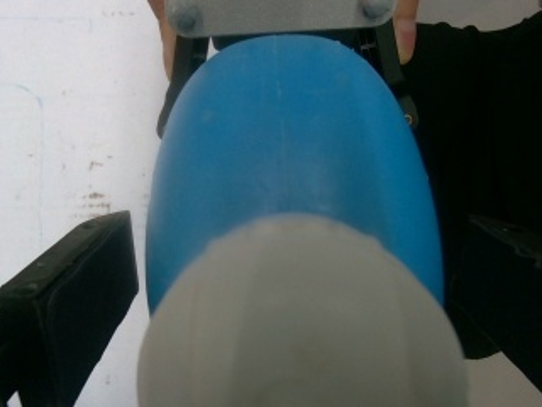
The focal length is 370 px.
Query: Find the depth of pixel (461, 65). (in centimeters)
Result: 45.3cm.
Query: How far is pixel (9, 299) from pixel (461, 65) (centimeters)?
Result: 51.4cm.
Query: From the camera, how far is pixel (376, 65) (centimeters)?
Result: 14.2cm.
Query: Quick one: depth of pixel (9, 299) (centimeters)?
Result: 5.9cm.
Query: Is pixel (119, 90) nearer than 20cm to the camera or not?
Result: No.
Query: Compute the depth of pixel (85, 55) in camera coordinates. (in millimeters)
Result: 383mm.
